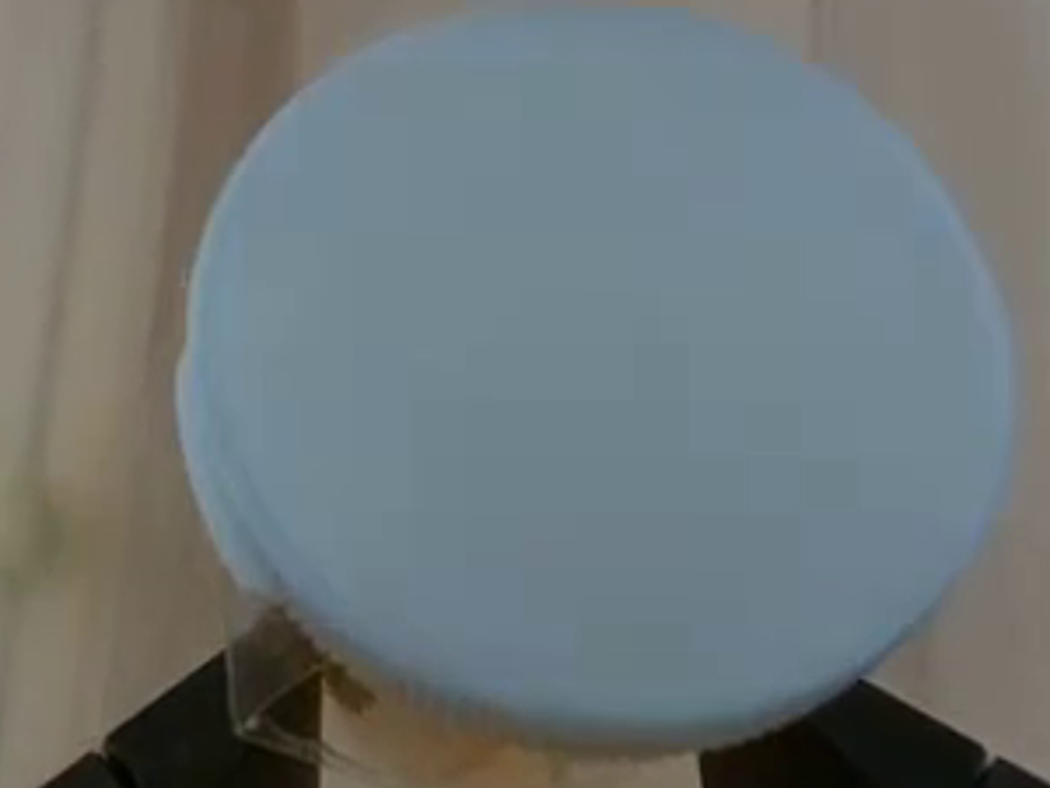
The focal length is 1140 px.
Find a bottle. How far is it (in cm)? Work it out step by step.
Location: (593, 376)
Edge pixels: (190, 469), (1001, 315)
Size in the image = √((1001 - 190)² + (469 - 315)²) = 825 px
True size ≈ 4.7 cm
Distance = focal length × true size / size in the image = 1140 × 4.7 / 825 = 6.5 cm
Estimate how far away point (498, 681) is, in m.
0.06
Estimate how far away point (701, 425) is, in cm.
6.3
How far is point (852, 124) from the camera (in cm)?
6.9
